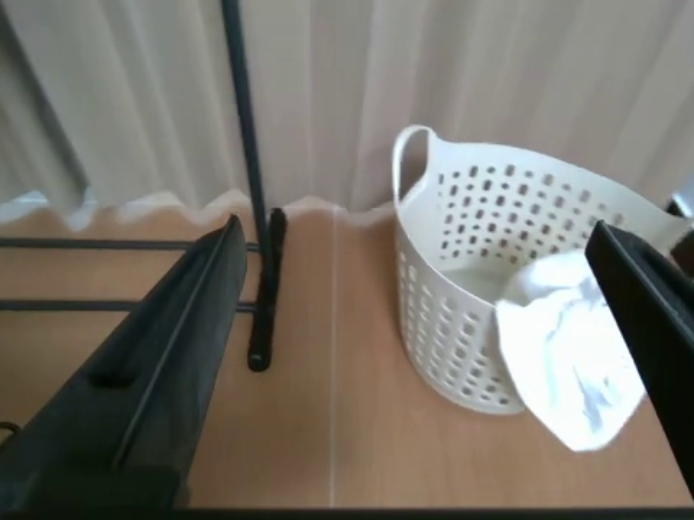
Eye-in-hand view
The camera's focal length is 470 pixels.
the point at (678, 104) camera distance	94 cm.
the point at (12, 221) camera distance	113 cm.
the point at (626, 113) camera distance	95 cm.
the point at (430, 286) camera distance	64 cm.
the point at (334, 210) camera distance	117 cm.
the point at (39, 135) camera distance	96 cm.
